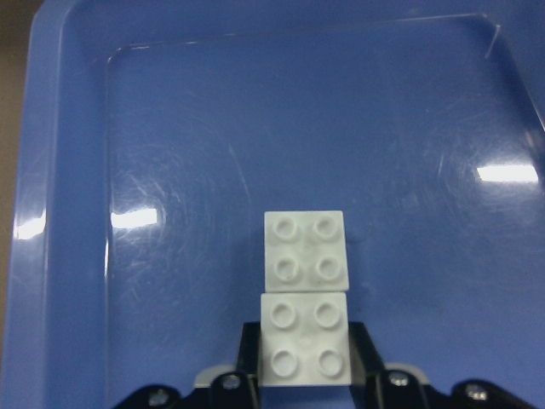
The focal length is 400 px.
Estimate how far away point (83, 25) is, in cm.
19.4
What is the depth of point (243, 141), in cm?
19.5
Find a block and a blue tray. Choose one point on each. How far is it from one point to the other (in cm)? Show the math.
Block: pixel (305, 247), depth ≈ 15.5 cm
Blue tray: pixel (180, 119), depth ≈ 19.9 cm
Gap in the image plane ≈ 8.4 cm
Depth gap = 19.9 - 15.5 = 4.4 cm
Straight-line distance = sqrt(gap in the image plane^2 + depth gap^2) = sqrt(8.4^2 + 4.4^2) = 9.5 cm
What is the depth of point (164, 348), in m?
0.160
